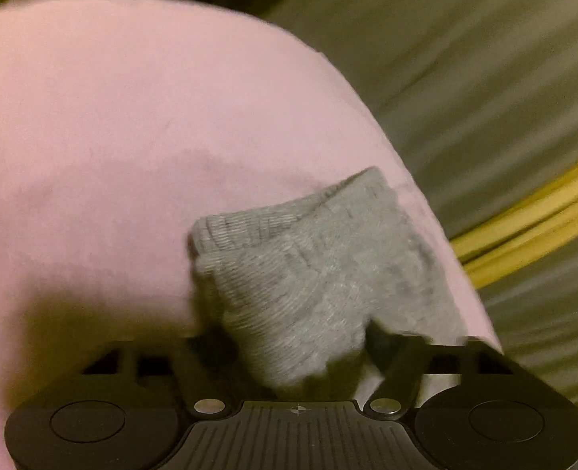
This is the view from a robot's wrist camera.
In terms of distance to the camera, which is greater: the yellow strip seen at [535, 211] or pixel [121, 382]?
the yellow strip seen at [535, 211]
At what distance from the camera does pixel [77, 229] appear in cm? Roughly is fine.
10 centimetres
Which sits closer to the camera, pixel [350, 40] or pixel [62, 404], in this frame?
pixel [62, 404]
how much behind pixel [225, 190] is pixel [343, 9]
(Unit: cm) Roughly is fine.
81 centimetres
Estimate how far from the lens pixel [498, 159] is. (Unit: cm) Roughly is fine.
81 centimetres
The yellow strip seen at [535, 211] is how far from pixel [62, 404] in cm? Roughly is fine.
113 centimetres
